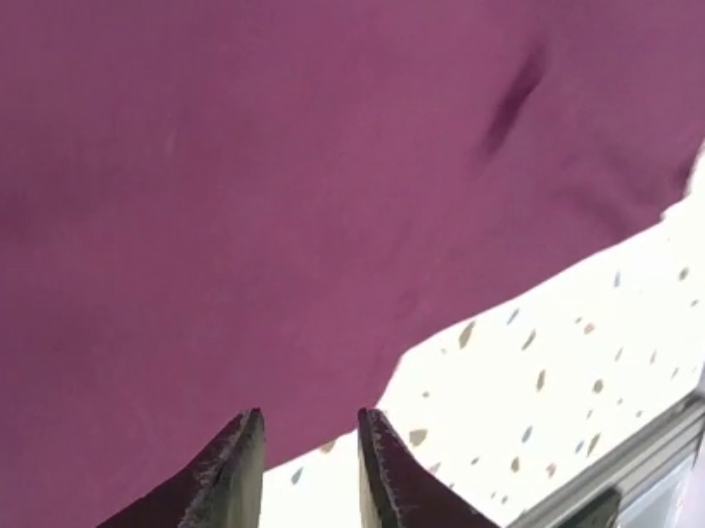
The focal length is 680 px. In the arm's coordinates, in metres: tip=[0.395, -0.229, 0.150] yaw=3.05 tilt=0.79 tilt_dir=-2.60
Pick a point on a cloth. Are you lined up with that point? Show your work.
Cloth: at (218, 144)
Where the gripper would land if lowered straight down: (97, 262)
Gap right in the picture ~ 0.051 m
Gap up in the picture ~ 0.036 m
Picture right, in the arm's axes = (cos(yaw), sin(yaw)) = (cos(3.05), sin(3.05)) = (-0.996, 0.091)
Picture up, in the arm's axes = (-sin(yaw), cos(yaw)) = (-0.091, -0.996)
Move = gap right * picture right + gap up * picture up = 0.051 * (-0.996, 0.091) + 0.036 * (-0.091, -0.996) = (-0.054, -0.031) m
New position = tip + move = (0.395, -0.229) + (-0.054, -0.031) = (0.341, -0.260) m
Distance to move = sqrt((-0.054)**2 + (-0.031)**2) = 0.062 m
Lined up (within 0.02 m)? 0.062 >= 0.02, so no
